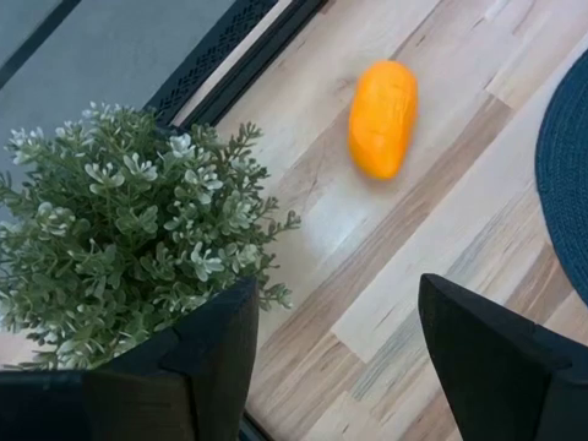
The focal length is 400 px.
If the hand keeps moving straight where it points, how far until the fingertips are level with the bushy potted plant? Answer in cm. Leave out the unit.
8.9
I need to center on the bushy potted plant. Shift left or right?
left
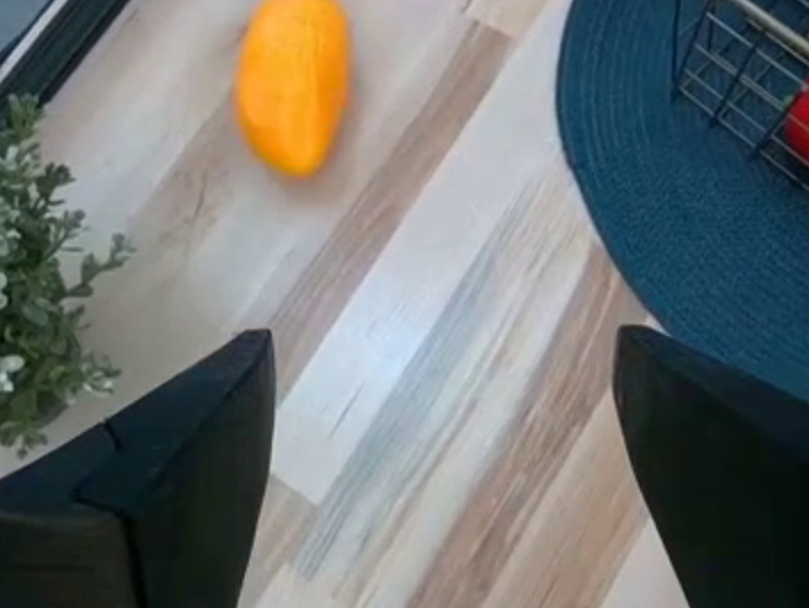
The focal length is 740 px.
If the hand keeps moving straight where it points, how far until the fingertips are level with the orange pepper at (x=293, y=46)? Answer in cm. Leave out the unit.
29.7
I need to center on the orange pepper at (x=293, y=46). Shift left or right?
left
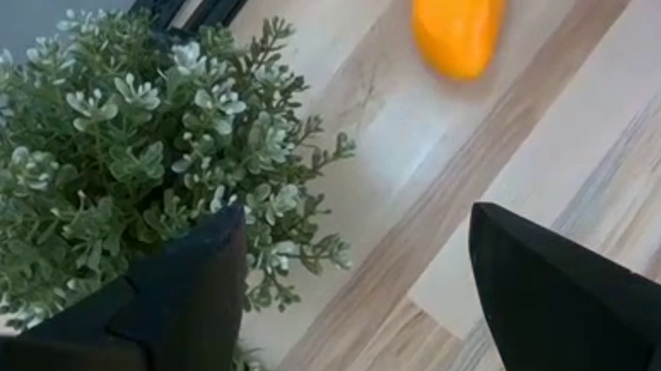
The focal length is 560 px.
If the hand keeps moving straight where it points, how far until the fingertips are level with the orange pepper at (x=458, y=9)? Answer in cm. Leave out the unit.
24.8
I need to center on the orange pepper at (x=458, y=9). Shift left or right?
right
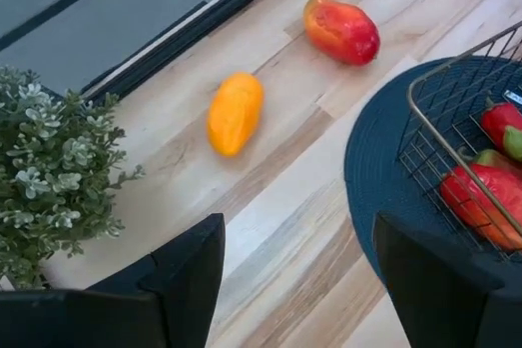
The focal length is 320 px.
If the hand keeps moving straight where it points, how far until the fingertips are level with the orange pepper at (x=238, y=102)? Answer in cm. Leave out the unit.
28.3
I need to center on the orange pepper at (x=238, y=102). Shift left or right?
left
